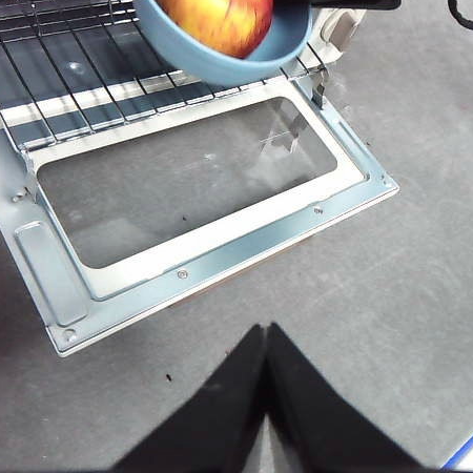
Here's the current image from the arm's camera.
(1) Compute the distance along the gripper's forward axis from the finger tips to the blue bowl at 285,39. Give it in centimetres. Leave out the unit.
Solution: 23.1
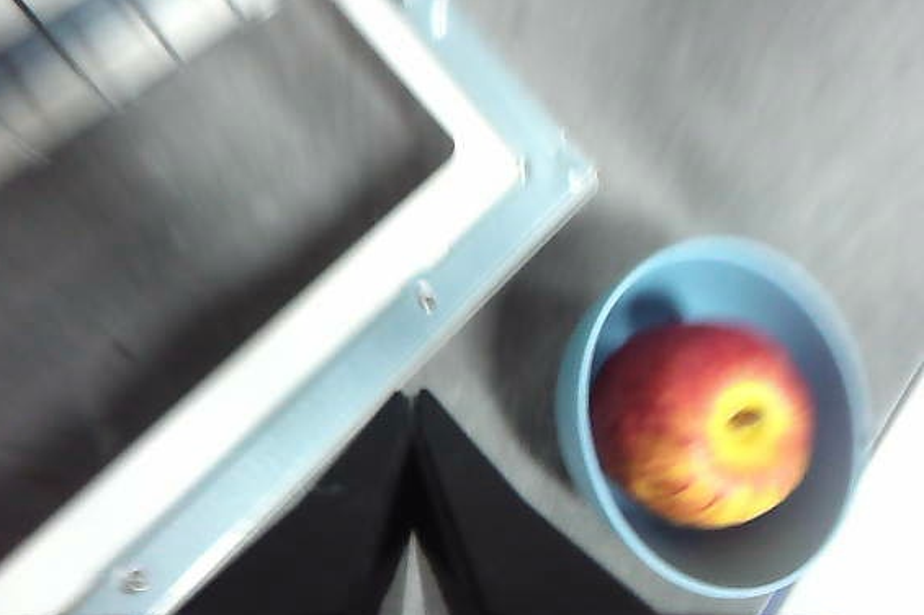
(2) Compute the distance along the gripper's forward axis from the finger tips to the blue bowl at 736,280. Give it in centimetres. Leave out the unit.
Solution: 15.9
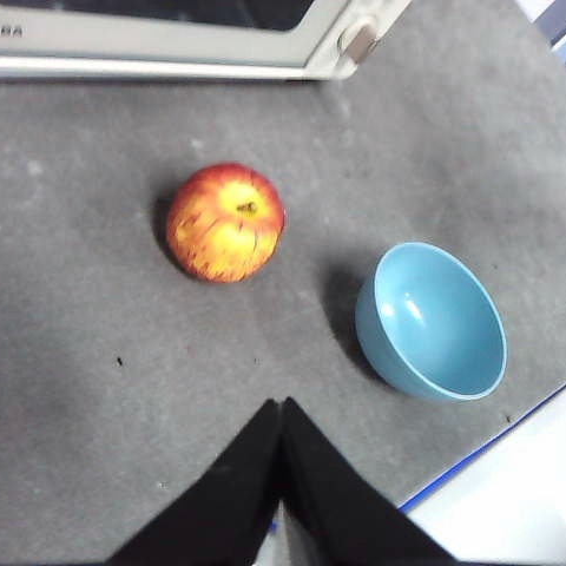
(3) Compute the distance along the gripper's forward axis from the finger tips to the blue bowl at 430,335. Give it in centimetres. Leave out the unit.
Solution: 28.9
